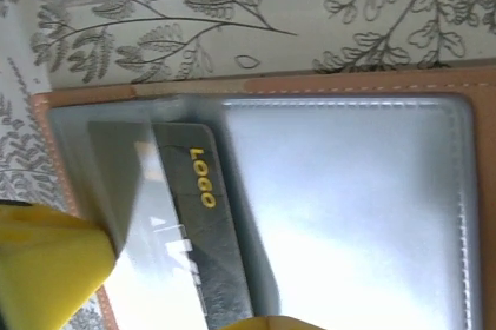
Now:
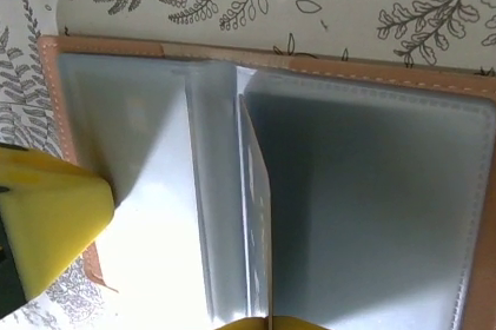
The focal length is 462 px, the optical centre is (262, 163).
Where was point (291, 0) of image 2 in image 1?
[231, 57]
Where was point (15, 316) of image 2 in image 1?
out of view
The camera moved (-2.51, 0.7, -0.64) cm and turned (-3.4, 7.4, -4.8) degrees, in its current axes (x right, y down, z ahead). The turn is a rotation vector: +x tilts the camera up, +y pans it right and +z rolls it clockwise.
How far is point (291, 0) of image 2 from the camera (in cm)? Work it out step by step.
Same point in image 1: (231, 57)
Lens distortion: small
Without the rotation = (231, 57) rotated by (3.4, -7.4, 4.8) degrees = (180, 21)
Parallax in x = 180 - 291 = -111 px
Pixels from centre = 180 - 262 = -82 px
Depth = (focal length * move right - pixels from centre * move ahead) / parallax = (462 * (-2.51) - (-82) * (-0.64)) / (-111) = (-1159.62 - 52.48) / (-111) = -1212.1 / (-111) = 10.9 cm
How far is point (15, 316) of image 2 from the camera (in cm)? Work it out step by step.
Same point in image 1: out of view, so can't triangulate
Depth ≈ 29.2 cm
